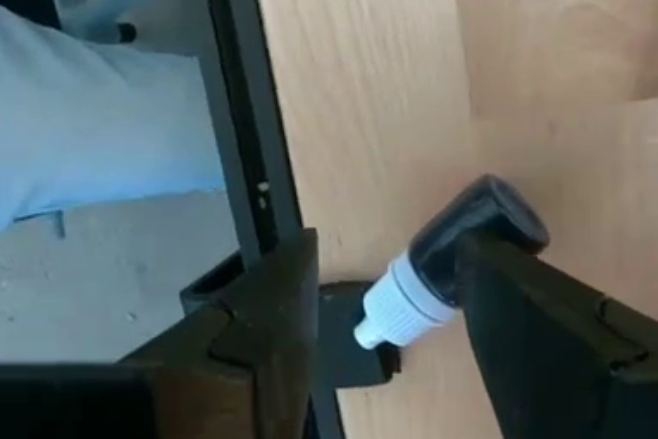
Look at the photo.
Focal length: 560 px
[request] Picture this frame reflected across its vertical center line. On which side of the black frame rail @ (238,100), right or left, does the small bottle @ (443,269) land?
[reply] Left.
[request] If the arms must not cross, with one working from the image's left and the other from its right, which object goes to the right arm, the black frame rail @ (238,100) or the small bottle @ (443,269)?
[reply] The small bottle.
